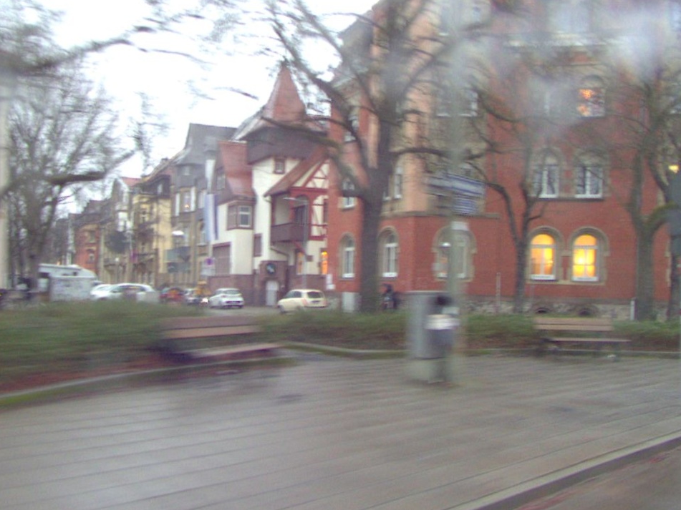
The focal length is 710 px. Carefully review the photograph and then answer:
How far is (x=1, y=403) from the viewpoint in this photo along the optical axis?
638 cm

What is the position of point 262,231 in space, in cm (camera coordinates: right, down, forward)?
(-657, -193, 5917)

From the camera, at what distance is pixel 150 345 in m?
9.29

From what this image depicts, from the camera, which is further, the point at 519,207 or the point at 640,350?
the point at 519,207

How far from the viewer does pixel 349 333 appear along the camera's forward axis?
15088mm

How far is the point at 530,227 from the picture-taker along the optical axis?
125 feet

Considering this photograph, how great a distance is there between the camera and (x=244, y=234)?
197 ft

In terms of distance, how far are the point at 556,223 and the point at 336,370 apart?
96.0 ft

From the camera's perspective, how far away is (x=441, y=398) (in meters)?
9.19

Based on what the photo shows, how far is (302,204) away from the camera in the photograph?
186 feet

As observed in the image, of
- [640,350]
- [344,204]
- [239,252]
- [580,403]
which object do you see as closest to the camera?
[580,403]

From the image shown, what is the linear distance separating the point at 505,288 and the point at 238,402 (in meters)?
31.4

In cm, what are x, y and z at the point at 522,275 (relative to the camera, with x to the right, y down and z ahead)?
(812, 96, 3473)

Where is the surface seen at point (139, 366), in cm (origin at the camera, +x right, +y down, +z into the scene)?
(-260, 140, 893)

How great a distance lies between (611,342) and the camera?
57.7 ft

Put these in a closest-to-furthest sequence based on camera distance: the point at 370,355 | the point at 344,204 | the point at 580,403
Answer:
the point at 580,403
the point at 370,355
the point at 344,204

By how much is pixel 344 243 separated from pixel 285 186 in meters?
12.1

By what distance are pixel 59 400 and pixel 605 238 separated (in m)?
35.1

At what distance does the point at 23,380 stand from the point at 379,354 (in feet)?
24.9

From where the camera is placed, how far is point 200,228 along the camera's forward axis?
68.8 metres

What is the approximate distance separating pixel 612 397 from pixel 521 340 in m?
6.16

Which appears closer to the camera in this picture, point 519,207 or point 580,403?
point 580,403

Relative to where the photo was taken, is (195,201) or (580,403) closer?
(580,403)
